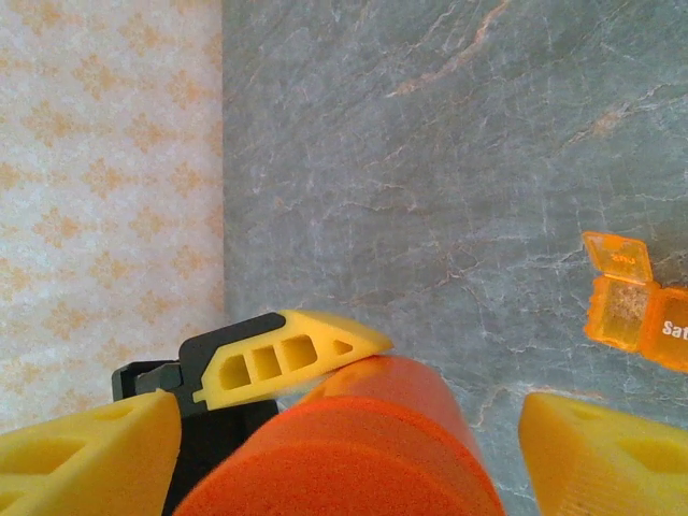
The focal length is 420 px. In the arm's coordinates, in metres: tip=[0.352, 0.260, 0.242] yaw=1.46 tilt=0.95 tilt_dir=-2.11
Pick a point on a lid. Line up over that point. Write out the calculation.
Lid: at (621, 257)
Going straight down, the gripper lands at: (653, 296)
Error right in the picture ~ -0.009 m
Error up in the picture ~ 0.021 m
Picture right, in the arm's axes = (cos(yaw), sin(yaw)) = (cos(1.46), sin(1.46)) = (0.111, 0.994)
Picture up, in the arm's axes = (-sin(yaw), cos(yaw)) = (-0.994, 0.111)
Move = error right * picture right + error up * picture up = -0.009 * (0.111, 0.994) + 0.021 * (-0.994, 0.111) = (-0.022, -0.007) m
Goal = tip + move = (0.352, 0.260) + (-0.022, -0.007) = (0.330, 0.253) m
Distance to move = sqrt((-0.022)**2 + (-0.007)**2) = 0.023 m
Lined up already (within 0.02 m)? 0.023 >= 0.02, so no
